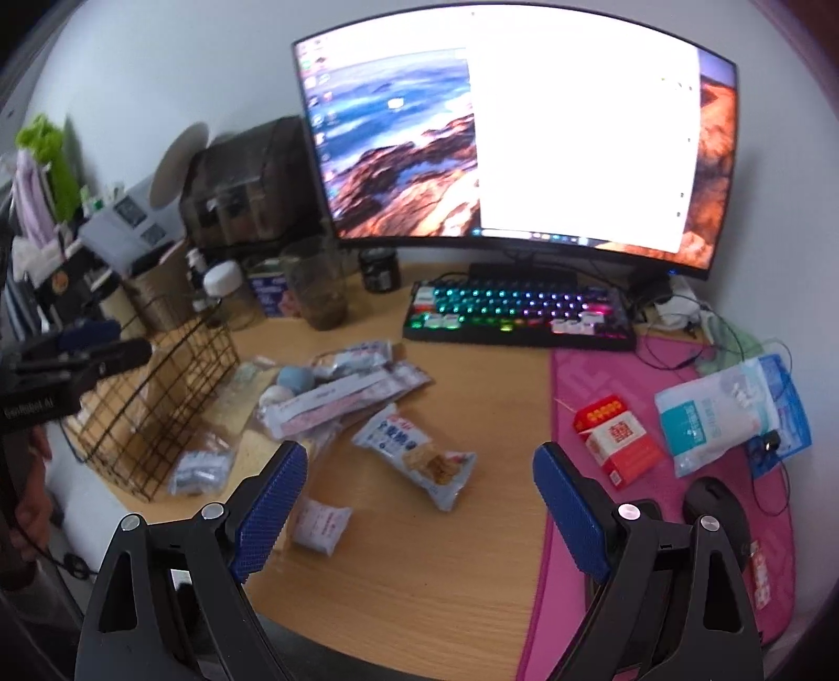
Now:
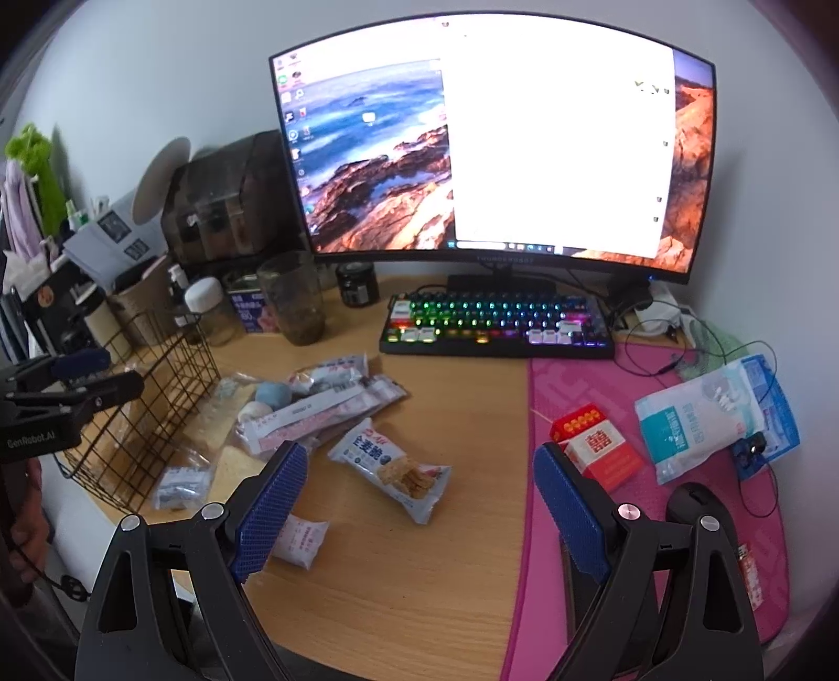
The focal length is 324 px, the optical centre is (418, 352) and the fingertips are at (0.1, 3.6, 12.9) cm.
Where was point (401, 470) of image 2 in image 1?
[426, 456]
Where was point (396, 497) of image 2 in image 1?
[420, 483]
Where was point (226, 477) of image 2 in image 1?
[246, 462]
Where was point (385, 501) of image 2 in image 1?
[409, 487]
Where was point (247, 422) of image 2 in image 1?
[269, 406]
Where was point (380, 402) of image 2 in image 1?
[404, 387]
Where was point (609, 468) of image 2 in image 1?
[629, 459]
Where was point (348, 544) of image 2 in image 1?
[370, 531]
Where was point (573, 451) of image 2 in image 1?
[596, 441]
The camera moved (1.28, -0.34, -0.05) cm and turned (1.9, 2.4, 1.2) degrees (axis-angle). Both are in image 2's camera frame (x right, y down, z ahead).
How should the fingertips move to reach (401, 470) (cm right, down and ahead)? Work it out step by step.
Same point in image 1: (426, 456)
Lens distortion: too large to triangulate
Depth ≈ 26.9 cm
Right of the camera ≈ -1.5 cm
Down from the camera ≈ 10.3 cm
Offset = (right, down, depth) − fingertips = (-1.5, 10.3, 26.9) − (0.1, 3.6, 12.9) = (-1.6, 6.7, 14.0) cm
Would the fingertips close on that exact spot? no
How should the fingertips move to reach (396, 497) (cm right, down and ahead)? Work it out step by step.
Same point in image 1: (420, 483)
Lens distortion: too large to triangulate
Depth ≈ 25.9 cm
Right of the camera ≈ -1.9 cm
Down from the camera ≈ 12.5 cm
Offset = (right, down, depth) − fingertips = (-1.9, 12.5, 25.9) − (0.1, 3.6, 12.9) = (-2.0, 8.9, 13.0) cm
Would the fingertips close on that exact spot? no
